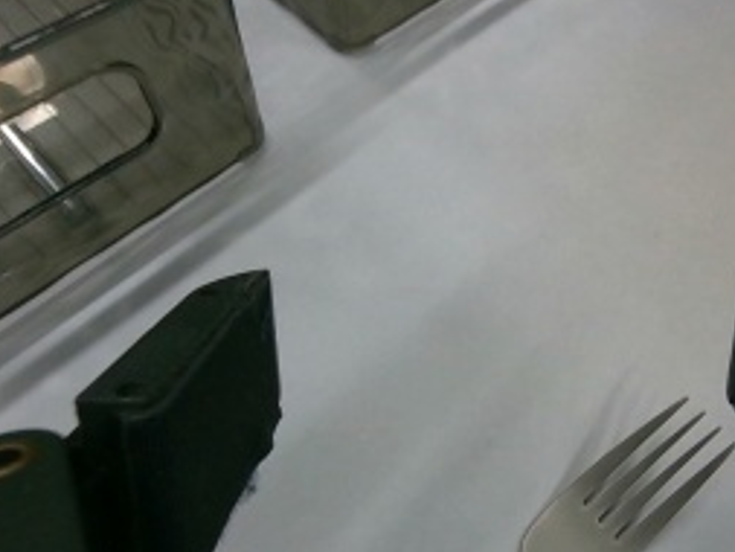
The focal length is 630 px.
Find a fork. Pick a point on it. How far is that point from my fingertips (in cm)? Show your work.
Where the fingertips would meet: at (513, 298), depth ≈ 11.2 cm
Fork: at (585, 536), depth ≈ 16.6 cm
Forward = object depth − fingertip depth = 16.6 − 11.2 = 5.4 cm
Right of the fingertips ≈ 2.4 cm
Down from the fingertips ≈ 6.6 cm
Distance = √(forward² + right² + down²) = √(5.4² + 2.4² + 6.6²) = 8.9 cm
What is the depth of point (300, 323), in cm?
18.8
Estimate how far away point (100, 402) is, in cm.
6.4
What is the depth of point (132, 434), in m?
0.062
